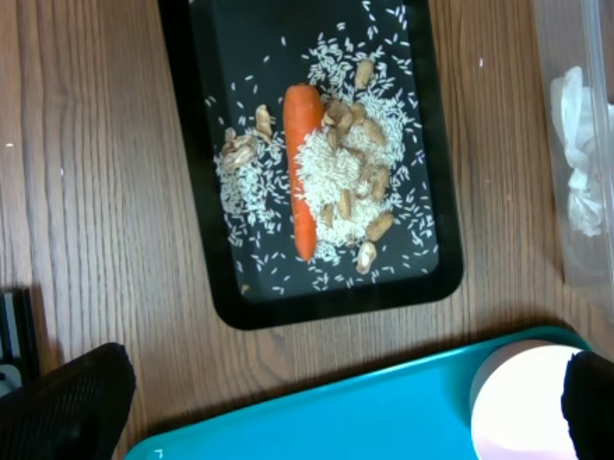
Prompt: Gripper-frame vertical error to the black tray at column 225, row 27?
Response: 0.045 m up

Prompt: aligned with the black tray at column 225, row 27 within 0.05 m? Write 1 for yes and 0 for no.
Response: 0

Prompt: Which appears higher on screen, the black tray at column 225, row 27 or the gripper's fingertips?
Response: the black tray at column 225, row 27

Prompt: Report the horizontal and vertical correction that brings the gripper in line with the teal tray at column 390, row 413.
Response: 0.035 m to the right and 0.253 m down

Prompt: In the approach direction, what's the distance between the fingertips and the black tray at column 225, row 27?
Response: 0.307 m

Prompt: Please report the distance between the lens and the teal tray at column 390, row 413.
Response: 0.385 m

